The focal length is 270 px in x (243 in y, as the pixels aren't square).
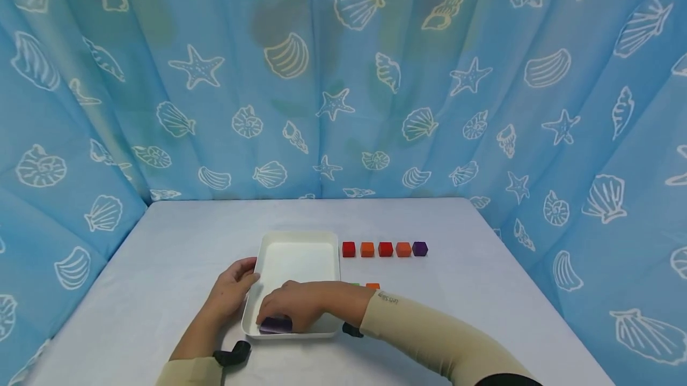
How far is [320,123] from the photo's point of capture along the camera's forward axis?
670 millimetres

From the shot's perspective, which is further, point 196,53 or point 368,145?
point 368,145

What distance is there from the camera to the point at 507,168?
80.0 cm

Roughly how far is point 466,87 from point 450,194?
37.7 cm

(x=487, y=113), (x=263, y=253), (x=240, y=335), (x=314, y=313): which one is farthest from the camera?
(x=487, y=113)

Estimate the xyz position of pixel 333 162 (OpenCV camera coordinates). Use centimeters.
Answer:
(-1.3, -10.1, 76.5)

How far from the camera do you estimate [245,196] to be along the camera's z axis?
0.82 m

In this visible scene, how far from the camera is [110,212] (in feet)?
2.04

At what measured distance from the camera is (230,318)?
1.683ft

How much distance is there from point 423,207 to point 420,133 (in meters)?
0.26

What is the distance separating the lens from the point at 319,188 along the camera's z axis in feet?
2.70

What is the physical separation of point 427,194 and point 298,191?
1.389 ft

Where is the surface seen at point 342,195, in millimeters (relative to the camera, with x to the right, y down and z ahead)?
(15, 7, 848)

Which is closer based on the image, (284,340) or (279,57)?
(284,340)

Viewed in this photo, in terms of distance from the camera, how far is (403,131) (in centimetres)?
69.5

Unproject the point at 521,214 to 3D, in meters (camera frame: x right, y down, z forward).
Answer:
(0.527, 0.065, 0.762)

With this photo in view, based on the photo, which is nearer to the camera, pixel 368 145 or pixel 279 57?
pixel 279 57

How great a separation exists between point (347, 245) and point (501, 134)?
56.4 cm

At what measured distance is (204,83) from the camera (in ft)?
1.86

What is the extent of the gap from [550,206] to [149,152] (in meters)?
1.01

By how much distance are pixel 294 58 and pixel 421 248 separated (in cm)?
57.5

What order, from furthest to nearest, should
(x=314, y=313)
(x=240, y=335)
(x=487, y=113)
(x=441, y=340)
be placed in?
(x=487, y=113) > (x=240, y=335) > (x=314, y=313) > (x=441, y=340)

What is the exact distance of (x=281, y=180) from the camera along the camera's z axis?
0.78 metres
